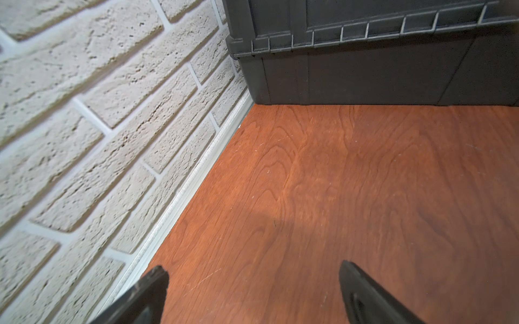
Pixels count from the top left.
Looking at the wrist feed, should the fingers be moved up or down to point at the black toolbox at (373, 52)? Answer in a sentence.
For the fingers to point right at the black toolbox, the wrist-cam view says move up.
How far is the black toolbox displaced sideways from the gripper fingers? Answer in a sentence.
The left/right displacement of the black toolbox relative to the tool tip is 144 mm to the right.
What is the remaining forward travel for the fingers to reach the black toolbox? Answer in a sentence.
Along the gripper's pointing direction, the black toolbox lies ahead of the fingertips by 194 mm.
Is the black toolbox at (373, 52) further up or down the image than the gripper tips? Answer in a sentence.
The black toolbox at (373, 52) is further up in the image.
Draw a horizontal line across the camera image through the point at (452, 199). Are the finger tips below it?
Yes.
